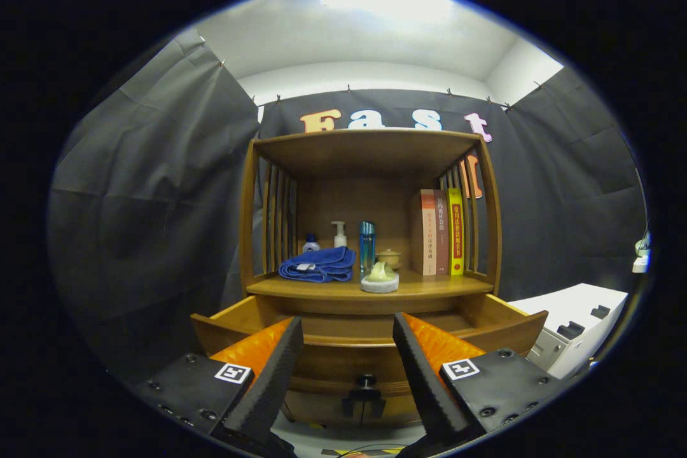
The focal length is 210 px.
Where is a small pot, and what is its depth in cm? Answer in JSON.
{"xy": [390, 256], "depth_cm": 66.3}
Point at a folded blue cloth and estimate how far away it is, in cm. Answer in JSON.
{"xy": [319, 264], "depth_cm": 53.1}
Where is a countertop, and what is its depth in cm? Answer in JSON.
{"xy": [438, 286], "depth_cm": 42.2}
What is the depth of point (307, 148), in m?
0.482
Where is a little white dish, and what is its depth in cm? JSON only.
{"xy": [379, 282], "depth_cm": 40.4}
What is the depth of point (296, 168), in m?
0.631
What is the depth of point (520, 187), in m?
0.971
